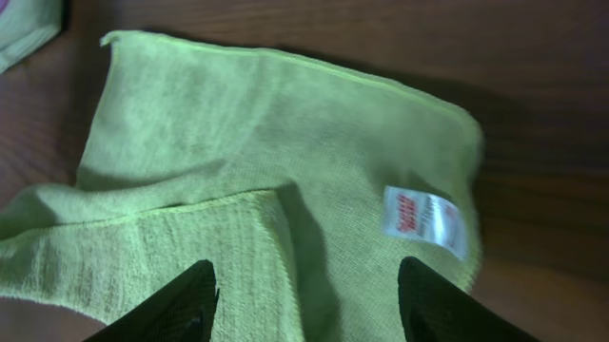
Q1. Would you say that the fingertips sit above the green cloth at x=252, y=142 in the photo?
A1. No.

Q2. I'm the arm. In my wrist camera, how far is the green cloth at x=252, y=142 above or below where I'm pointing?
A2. 0.9 cm up in the wrist view.

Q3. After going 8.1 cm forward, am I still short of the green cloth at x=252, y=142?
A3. Yes.

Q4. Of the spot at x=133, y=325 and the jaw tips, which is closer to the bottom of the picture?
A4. The spot at x=133, y=325 is nearer the bottom of the picture than the jaw tips.

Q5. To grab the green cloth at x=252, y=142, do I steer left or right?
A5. For the green cloth at x=252, y=142, it's left.

